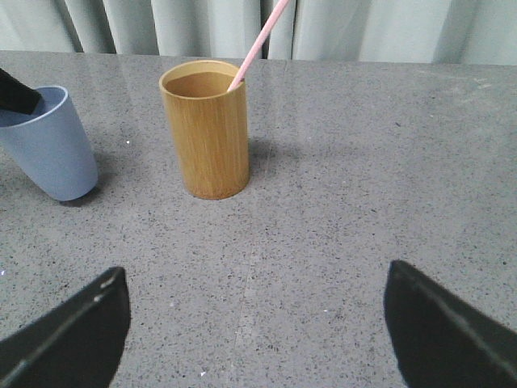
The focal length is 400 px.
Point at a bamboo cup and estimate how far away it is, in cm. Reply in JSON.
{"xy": [207, 117], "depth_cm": 36.4}
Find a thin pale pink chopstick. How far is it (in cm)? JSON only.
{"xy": [273, 15], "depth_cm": 33.3}
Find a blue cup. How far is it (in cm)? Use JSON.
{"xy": [47, 143], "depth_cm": 36.4}
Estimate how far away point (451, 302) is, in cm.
8.8
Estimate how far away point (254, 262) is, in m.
0.375
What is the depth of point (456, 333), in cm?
7.9
